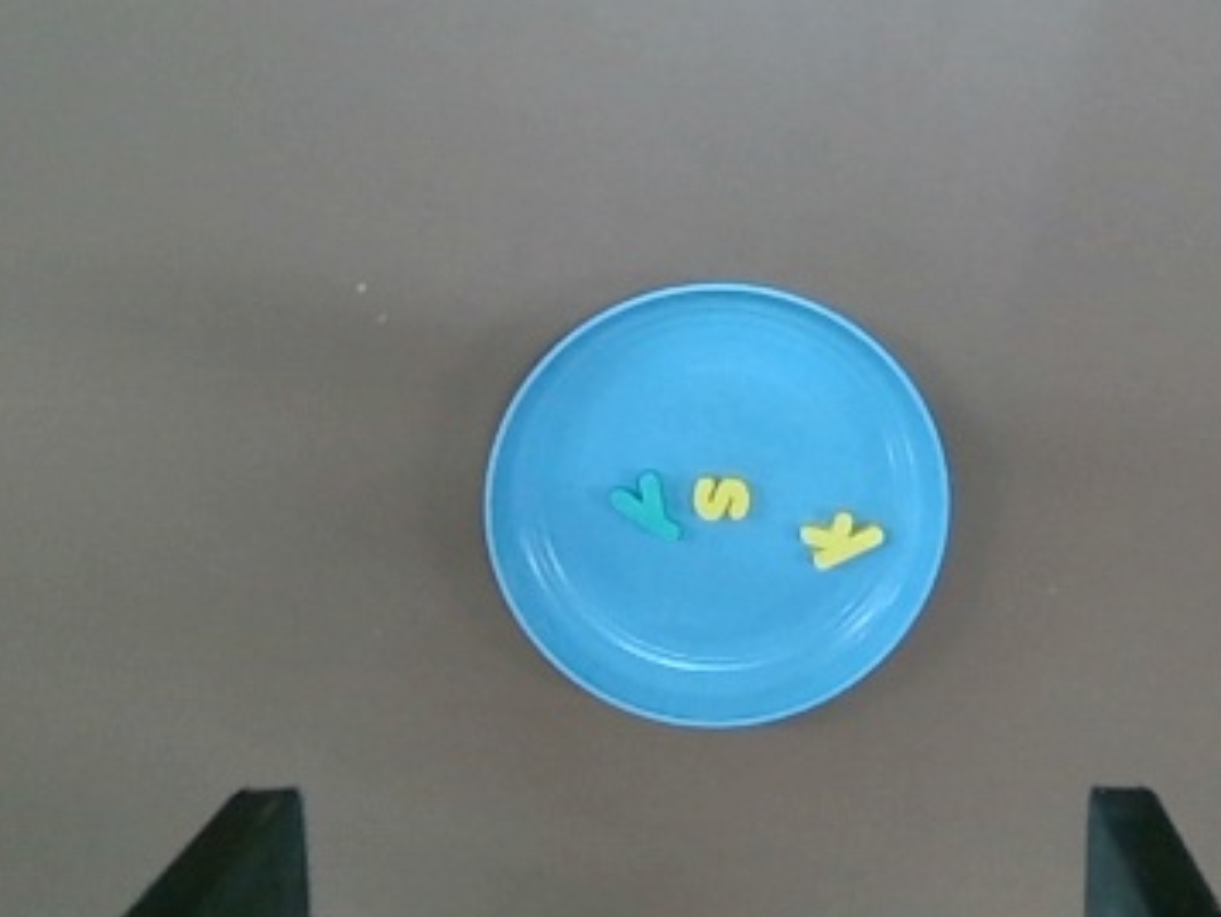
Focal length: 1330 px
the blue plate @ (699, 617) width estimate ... 19.8 centimeters
